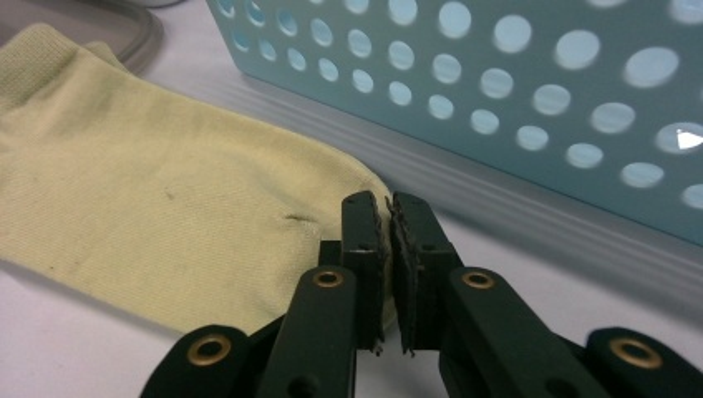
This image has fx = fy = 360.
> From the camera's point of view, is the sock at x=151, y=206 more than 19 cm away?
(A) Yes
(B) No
B
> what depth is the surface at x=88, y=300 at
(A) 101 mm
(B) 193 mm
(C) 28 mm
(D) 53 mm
A
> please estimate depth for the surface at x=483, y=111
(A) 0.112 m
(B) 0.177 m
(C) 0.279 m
A
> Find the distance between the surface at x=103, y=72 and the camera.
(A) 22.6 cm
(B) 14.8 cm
B
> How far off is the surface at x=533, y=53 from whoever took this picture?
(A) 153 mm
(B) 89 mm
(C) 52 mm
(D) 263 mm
B
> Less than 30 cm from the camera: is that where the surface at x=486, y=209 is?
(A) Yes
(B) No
A
